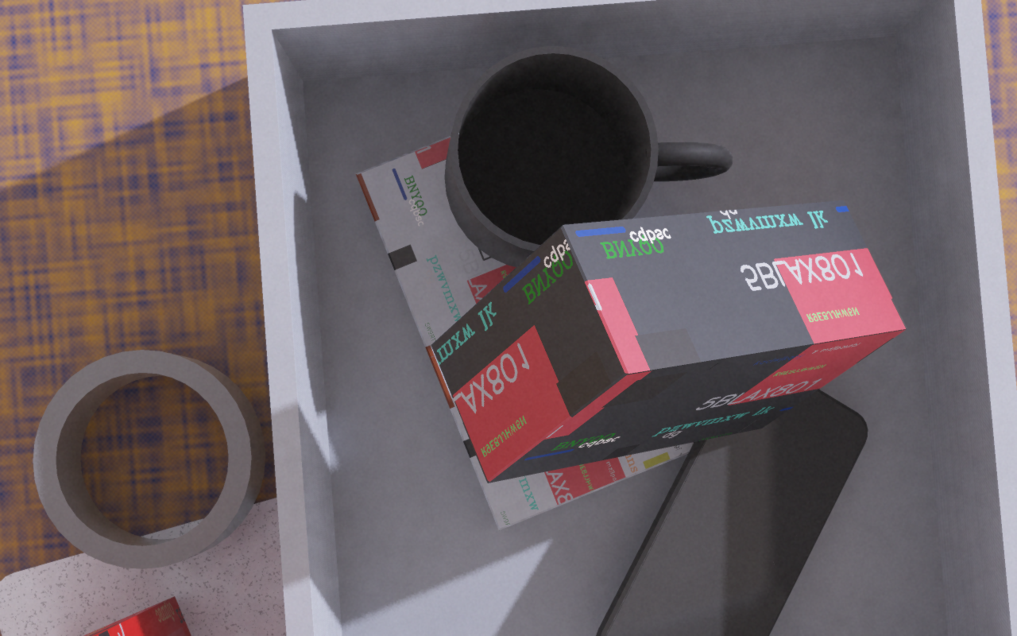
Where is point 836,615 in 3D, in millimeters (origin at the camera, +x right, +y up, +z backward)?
(151, -137, -878)

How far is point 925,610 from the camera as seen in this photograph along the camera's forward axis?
2.882 ft

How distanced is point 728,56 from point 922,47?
0.317ft

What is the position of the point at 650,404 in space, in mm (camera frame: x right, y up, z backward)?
(53, -33, -719)

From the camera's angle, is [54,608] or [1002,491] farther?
[54,608]

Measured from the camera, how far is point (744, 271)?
28.72 inches

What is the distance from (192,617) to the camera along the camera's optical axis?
0.882 metres

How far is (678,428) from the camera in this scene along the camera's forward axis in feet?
2.537

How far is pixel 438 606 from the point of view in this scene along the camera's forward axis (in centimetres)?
87.9

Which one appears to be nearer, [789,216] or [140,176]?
[789,216]

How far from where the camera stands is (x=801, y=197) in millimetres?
889

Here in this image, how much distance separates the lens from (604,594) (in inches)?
34.61

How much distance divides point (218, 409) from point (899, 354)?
313 mm

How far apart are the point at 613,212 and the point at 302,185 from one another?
0.458 ft

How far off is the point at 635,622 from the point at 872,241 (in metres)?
0.212

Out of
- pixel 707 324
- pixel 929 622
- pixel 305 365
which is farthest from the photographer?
pixel 929 622

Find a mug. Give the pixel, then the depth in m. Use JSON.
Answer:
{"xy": [558, 151], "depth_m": 0.847}

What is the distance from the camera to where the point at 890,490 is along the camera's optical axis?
88.2cm
